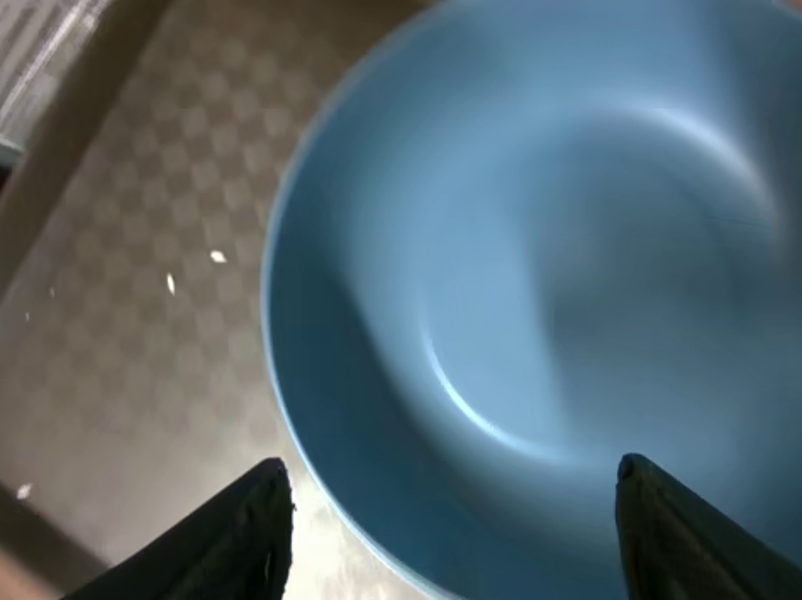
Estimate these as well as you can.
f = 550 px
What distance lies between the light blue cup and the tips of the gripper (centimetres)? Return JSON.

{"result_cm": 14.1}

